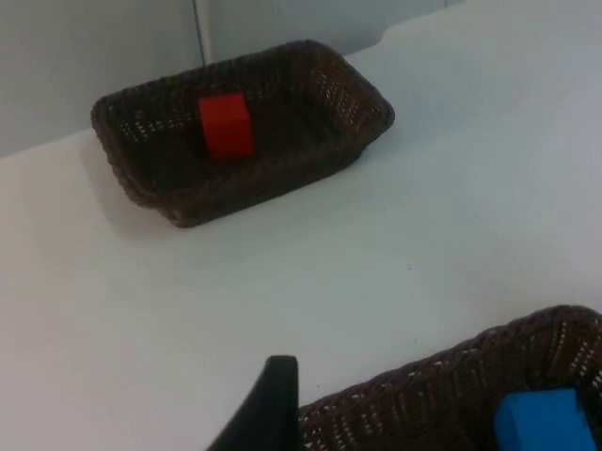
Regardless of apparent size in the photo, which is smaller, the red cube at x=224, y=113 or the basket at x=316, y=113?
The red cube.
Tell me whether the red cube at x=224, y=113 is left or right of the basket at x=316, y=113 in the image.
Left.
